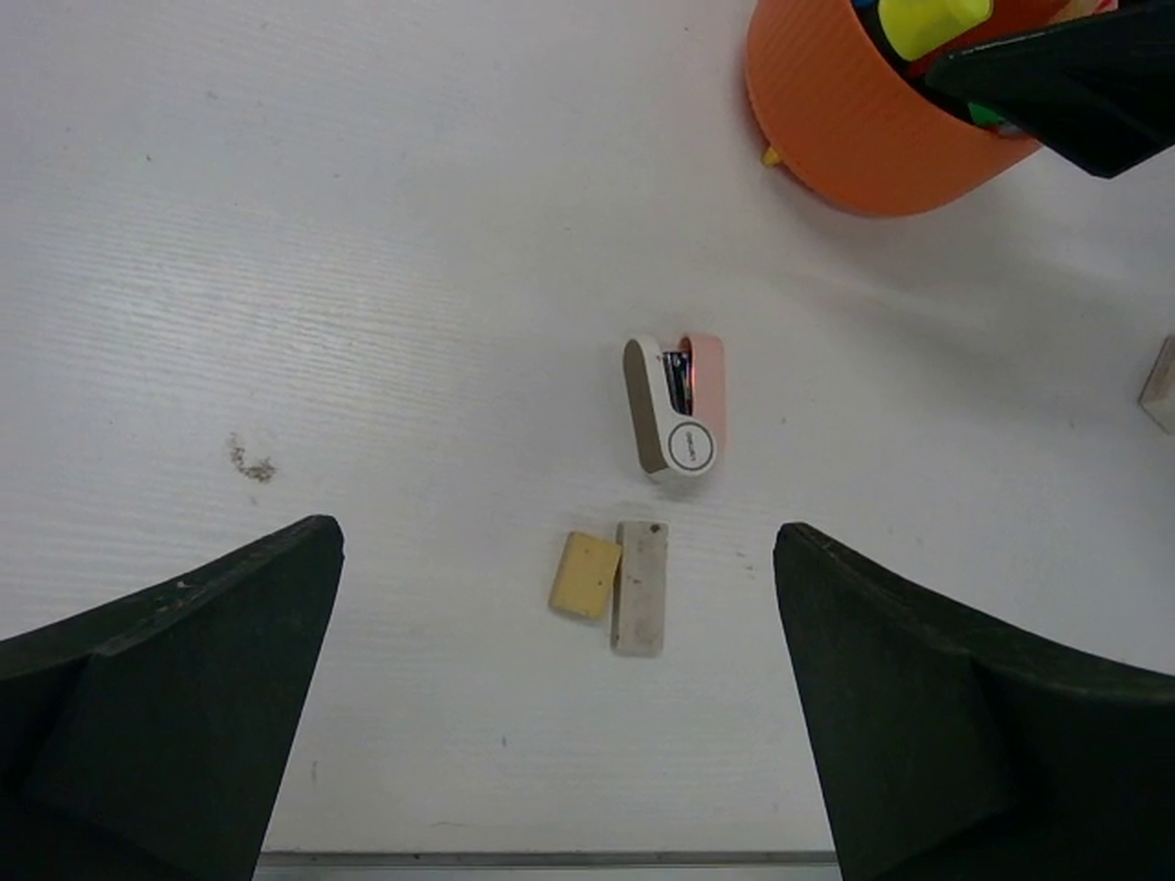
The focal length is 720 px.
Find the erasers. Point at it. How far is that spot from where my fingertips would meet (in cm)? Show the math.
Where the fingertips would meet: pixel (553, 533), depth ≈ 14.9 cm
Erasers: pixel (586, 573), depth ≈ 29.4 cm
Forward = object depth - fingertip depth = 29.4 - 14.9 = 14.5 cm
Right of the fingertips ≈ 0.8 cm
Down from the fingertips ≈ 3.3 cm
Total distance = √(forward² + right² + down²) = √(14.5² + 0.8² + 3.3²) = 14.9 cm
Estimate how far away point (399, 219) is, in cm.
30.9
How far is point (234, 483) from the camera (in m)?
0.274
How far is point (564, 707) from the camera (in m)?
0.293
